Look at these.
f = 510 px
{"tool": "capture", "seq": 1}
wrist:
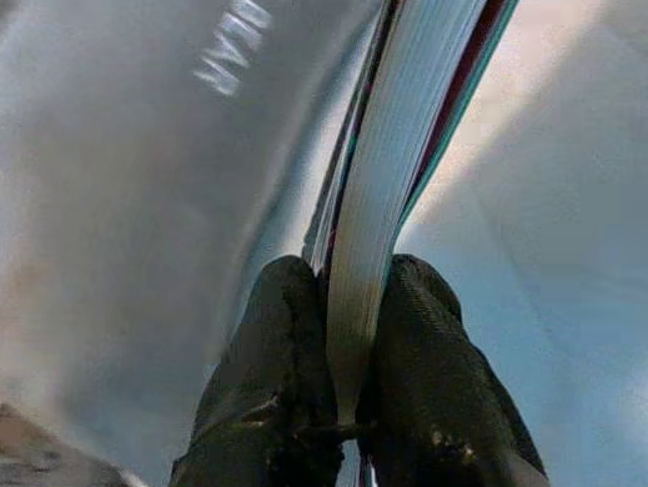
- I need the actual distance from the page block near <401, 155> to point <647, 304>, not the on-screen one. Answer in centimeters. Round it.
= 16
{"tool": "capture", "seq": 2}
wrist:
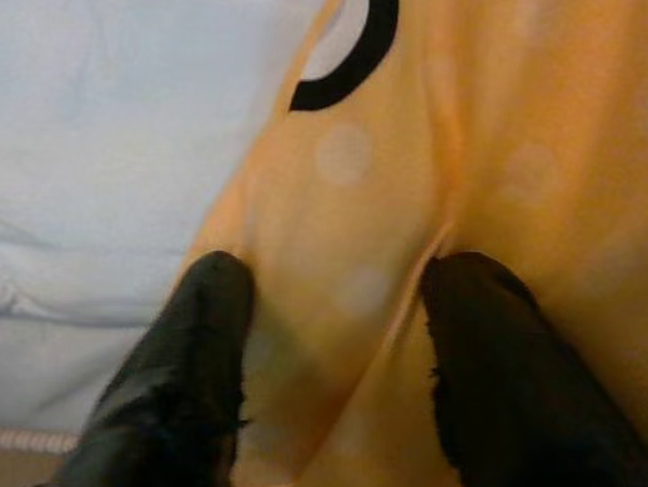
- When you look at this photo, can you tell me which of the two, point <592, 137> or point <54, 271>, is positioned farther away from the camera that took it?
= point <54, 271>
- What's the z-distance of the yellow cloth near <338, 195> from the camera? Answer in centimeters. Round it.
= 9
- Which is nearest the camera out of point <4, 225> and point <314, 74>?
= point <314, 74>
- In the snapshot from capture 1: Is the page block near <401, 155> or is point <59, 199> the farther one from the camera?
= point <59, 199>
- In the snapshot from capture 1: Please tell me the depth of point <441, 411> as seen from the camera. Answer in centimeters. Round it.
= 6
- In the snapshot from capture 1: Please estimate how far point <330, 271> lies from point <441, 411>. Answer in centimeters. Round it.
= 2
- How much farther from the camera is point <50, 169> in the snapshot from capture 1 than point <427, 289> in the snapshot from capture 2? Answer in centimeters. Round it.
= 18
